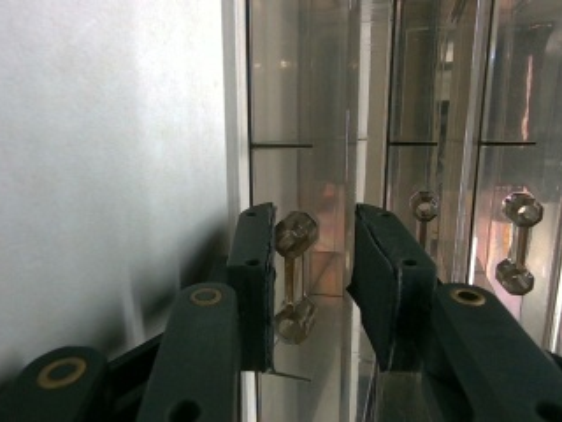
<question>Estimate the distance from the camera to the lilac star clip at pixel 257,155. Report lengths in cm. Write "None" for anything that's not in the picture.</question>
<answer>None</answer>
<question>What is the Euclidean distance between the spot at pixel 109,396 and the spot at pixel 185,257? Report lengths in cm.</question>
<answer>Roughly 4.0 centimetres.</answer>
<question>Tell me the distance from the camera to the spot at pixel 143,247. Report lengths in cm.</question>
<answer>Roughly 7.3 centimetres.</answer>
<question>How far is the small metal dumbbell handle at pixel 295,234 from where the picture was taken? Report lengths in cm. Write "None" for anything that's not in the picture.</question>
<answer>Roughly 9.0 centimetres.</answer>
